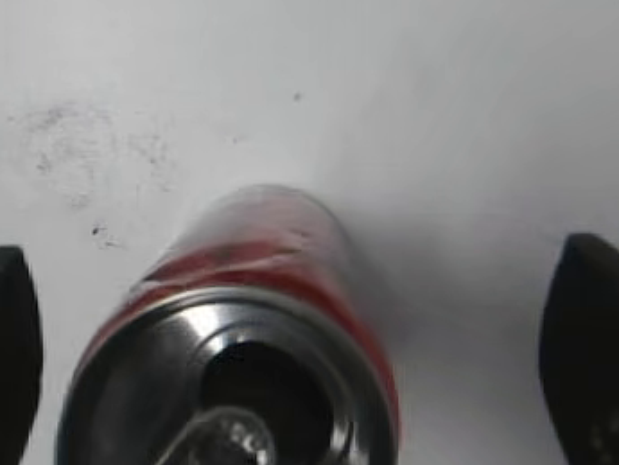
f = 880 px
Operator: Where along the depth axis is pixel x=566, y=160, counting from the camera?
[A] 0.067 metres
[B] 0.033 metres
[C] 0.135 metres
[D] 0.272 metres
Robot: [D]
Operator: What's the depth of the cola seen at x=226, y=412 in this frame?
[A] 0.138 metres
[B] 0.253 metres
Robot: [A]
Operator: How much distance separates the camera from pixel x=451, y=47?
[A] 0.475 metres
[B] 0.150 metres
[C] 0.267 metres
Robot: [C]
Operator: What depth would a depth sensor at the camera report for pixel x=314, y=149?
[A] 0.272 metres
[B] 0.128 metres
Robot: [A]
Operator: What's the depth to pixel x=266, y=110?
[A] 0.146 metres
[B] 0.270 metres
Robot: [B]
